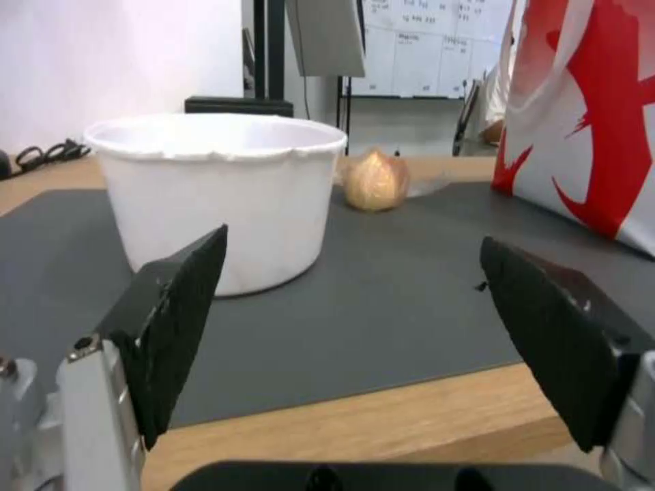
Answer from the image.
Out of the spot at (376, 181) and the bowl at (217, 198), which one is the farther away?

the spot at (376, 181)

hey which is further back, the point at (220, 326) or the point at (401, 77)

the point at (401, 77)

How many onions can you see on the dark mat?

Just one

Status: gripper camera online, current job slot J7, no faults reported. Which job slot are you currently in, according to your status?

I'm currently in job slot J7.

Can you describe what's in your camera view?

Beyond my two black gripper fingers, a white bowl and a golden-brown onion sit on a dark grey mat on a table, with a red and white bag to the right and a whiteboard in the background.

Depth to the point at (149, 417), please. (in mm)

roughly 82 mm

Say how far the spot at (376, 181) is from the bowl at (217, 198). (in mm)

roughly 261 mm

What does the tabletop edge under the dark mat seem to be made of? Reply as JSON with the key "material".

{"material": "wood"}

